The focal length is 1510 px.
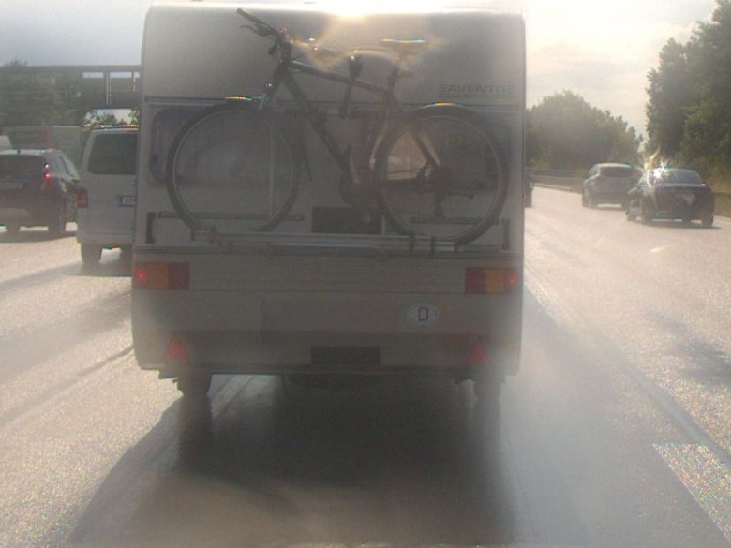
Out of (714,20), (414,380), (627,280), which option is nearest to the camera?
(414,380)

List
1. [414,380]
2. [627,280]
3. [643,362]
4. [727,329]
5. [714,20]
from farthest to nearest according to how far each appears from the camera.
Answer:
[714,20]
[627,280]
[727,329]
[643,362]
[414,380]

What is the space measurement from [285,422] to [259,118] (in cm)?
170

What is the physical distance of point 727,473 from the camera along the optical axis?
295 inches

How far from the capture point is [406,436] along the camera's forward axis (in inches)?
323

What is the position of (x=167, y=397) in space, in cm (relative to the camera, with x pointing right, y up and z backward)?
(-104, -62, -817)

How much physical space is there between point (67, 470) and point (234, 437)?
3.14 ft

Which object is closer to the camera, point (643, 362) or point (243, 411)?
point (243, 411)

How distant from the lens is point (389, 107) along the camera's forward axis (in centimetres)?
786

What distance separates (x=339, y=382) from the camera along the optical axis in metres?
8.59

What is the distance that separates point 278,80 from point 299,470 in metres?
1.95

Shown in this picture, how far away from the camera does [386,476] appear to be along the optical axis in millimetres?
8222

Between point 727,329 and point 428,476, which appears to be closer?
point 428,476

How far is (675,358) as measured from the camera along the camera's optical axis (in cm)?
1201

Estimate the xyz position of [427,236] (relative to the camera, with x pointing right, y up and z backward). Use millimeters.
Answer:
(321, 182, -7806)

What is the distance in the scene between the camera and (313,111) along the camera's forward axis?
790 cm

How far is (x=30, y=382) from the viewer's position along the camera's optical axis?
34.8ft

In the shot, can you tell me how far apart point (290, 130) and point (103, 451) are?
1.89 m

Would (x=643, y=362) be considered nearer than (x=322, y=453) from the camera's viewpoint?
No

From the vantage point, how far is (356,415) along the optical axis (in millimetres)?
9001

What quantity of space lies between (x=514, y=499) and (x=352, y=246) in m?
1.60

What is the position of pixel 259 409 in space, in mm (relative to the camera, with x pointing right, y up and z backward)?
(-568, -691, -8258)

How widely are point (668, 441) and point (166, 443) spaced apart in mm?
2753
